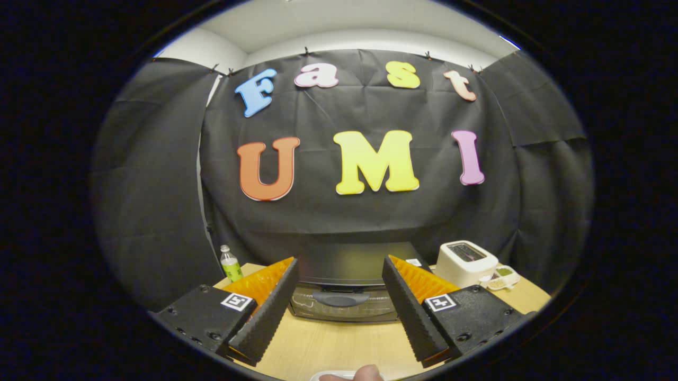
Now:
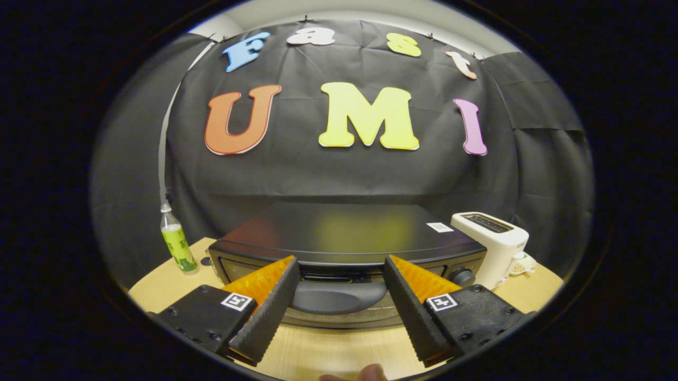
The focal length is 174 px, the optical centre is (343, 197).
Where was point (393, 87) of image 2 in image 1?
[396, 130]
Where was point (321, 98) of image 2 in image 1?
[335, 149]
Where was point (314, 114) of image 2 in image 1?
[330, 165]
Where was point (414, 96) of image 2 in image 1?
[415, 135]
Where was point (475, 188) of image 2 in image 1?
[474, 213]
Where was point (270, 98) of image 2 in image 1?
[292, 151]
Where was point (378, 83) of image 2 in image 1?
[382, 127]
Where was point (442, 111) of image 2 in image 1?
[441, 146]
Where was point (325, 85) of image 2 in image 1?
[337, 136]
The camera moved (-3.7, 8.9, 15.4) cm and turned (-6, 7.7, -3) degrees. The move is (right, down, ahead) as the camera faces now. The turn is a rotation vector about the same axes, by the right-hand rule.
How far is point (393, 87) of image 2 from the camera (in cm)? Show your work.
Match in image 1: (396, 130)
Lens distortion: too large to triangulate
Depth by eye ≈ 52.6 cm
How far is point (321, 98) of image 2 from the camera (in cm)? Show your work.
Match in image 1: (335, 149)
Lens distortion: too large to triangulate
Depth by eye ≈ 50.1 cm
